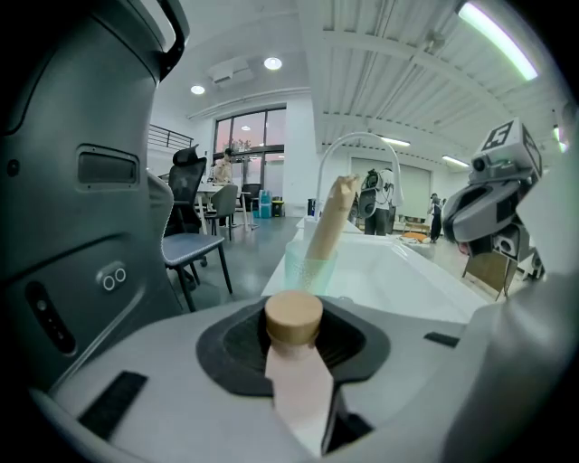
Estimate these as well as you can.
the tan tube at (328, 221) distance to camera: 13.4 cm
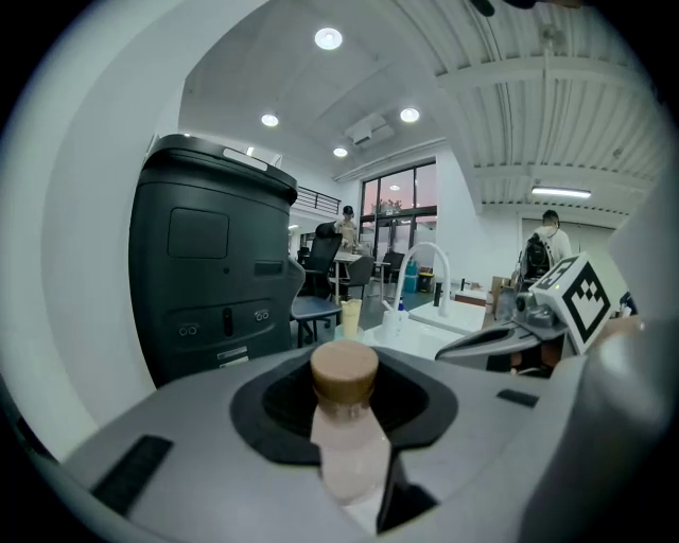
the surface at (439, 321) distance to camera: 73.7 cm
